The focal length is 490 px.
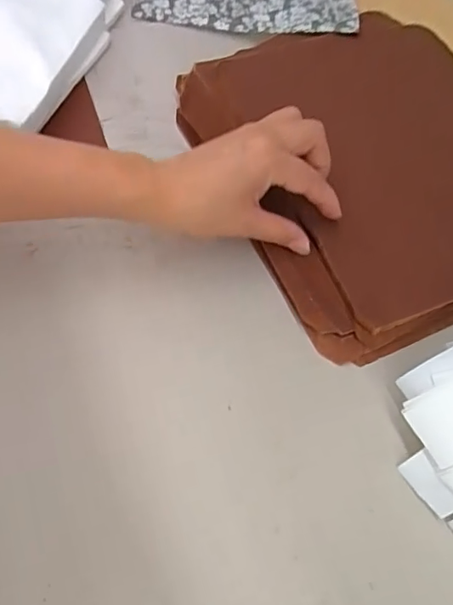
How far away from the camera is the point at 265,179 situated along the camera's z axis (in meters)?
0.329

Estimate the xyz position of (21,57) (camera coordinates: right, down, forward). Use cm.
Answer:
(-16.1, -18.6, 39.3)

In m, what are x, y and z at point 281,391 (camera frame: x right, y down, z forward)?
(0.037, 0.065, 0.342)

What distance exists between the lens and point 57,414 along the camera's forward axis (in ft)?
1.049

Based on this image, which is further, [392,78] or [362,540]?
[392,78]

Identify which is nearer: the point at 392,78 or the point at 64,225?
the point at 64,225

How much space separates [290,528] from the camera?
0.305 meters

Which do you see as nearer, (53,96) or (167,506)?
(167,506)

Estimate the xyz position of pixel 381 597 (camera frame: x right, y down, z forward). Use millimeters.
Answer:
(96, 187, 297)

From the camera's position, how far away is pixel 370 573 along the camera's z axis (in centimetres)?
30.2

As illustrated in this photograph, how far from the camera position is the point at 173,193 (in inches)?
12.44

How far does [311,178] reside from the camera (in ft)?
1.133

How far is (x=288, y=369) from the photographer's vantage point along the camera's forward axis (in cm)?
34.8

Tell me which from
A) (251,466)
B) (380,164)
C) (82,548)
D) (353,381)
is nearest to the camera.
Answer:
(82,548)

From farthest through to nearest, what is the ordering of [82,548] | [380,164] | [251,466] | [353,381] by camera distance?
[380,164] → [353,381] → [251,466] → [82,548]

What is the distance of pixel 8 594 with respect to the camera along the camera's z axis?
0.849 ft

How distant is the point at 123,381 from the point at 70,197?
12.5 centimetres

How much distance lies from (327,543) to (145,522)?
0.117 m

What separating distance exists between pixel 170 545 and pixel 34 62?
371 millimetres

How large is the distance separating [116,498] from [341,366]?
184 mm

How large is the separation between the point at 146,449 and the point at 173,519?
0.162ft

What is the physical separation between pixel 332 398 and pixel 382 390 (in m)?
0.040

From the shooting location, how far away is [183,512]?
0.995 ft
